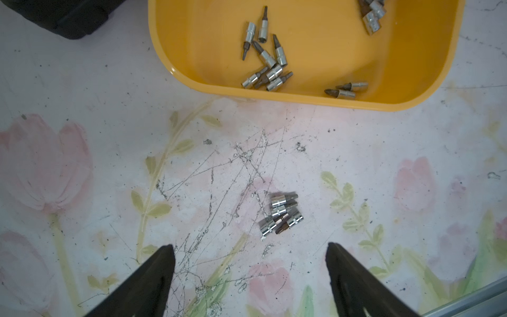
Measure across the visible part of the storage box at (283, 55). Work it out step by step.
Real size ≈ 23.5 cm
Edges: (158, 55), (454, 55)
Size in pixels = 454 - 158 = 296 px
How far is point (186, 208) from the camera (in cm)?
21.6
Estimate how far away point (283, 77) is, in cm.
19.4
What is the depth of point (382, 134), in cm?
21.6
